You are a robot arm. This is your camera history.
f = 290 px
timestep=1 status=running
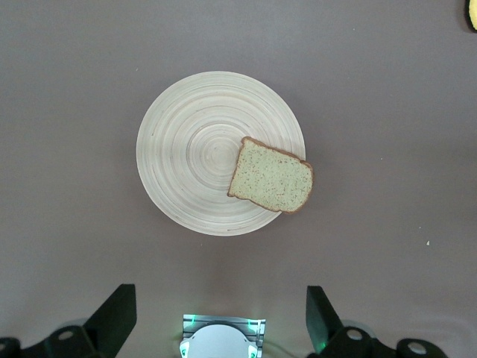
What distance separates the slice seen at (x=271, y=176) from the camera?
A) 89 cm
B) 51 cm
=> B
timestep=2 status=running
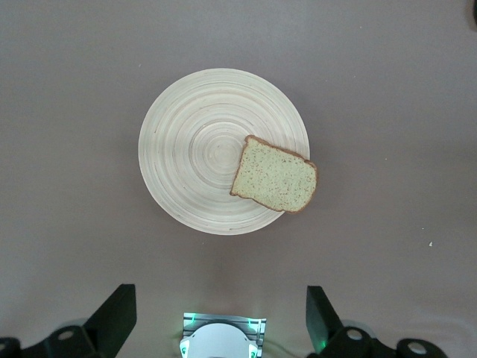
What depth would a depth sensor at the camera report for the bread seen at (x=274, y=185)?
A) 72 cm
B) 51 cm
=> B
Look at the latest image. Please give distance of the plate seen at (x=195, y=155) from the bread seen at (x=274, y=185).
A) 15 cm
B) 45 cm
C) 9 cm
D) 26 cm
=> A
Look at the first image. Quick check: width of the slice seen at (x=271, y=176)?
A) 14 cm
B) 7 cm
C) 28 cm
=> A
